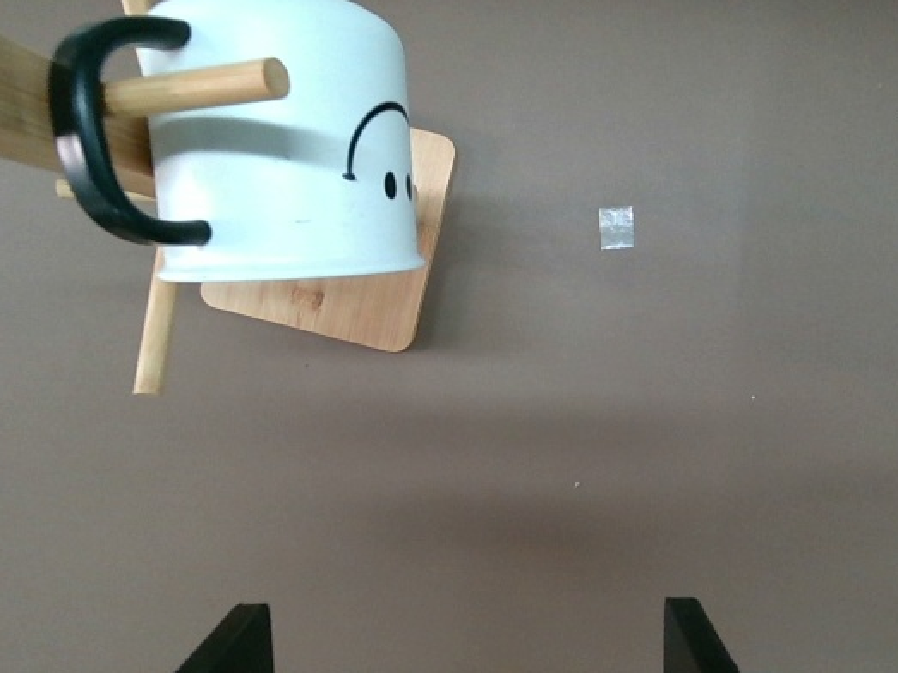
Which way in the image should the mug seen at (292, 186) be dragged so it ends up nearer the black handle seen at (74, 86), right or left? left
Does the mug seen at (292, 186) appear somewhere other than right of the photo's centre? yes
Gripper shoves the black handle seen at (74, 86) sideways, camera view: which way does it go, left or right? left
